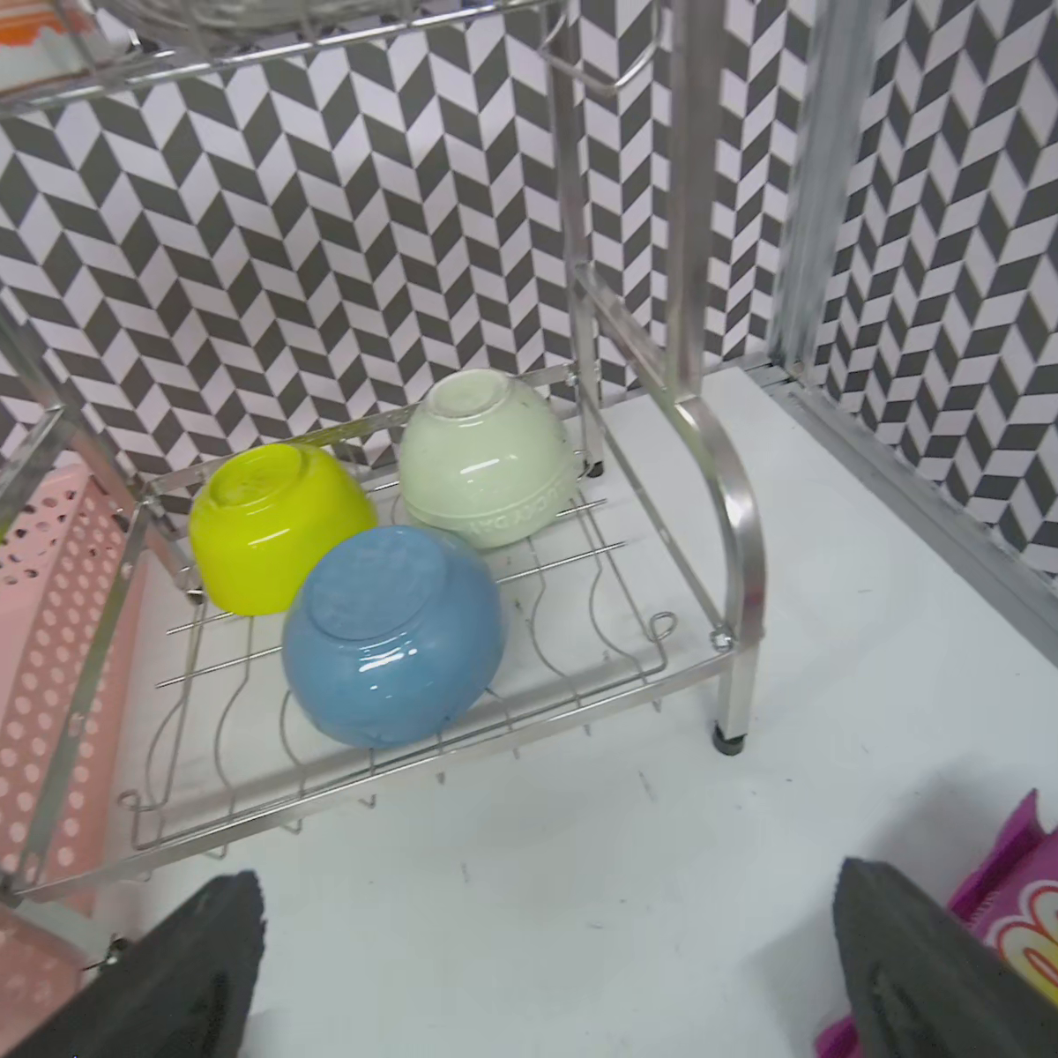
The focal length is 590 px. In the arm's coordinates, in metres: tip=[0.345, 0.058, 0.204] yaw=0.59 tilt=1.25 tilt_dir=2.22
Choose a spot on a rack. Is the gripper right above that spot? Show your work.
Rack: pixel (738, 549)
Going straight down, the gripper lands at: (560, 1055)
Offset right in the picture ~ 0.083 m
Offset up in the picture ~ 0.122 m
Picture right, in the arm's axes = (cos(yaw), sin(yaw)) = (cos(0.59), sin(0.59)) = (0.831, 0.556)
Picture up, in the arm's axes = (-sin(yaw), cos(yaw)) = (-0.556, 0.831)
Move = offset right * picture right + offset up * picture up = 0.083 * (0.831, 0.556) + 0.122 * (-0.556, 0.831) = (0.001, 0.148) m
New position = tip + move = (0.345, 0.058) + (0.001, 0.148) = (0.346, 0.206) m
Distance to move = sqrt(0.001**2 + 0.148**2) = 0.148 m
Lined up (within 0.02 m)? 0.148 >= 0.02, so no
